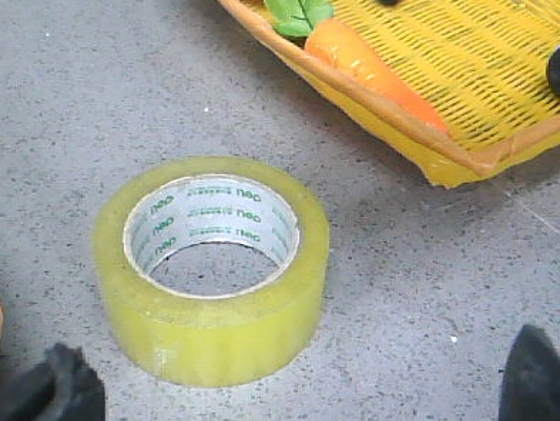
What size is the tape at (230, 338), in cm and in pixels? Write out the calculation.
Physical span ≈ 11.8 cm
Opposite edges: (210, 157), (210, 386)
Span in the image = 386 − 157 = 229 px
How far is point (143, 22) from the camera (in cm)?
53.3
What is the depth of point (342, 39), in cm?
45.5
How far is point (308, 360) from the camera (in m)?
0.341
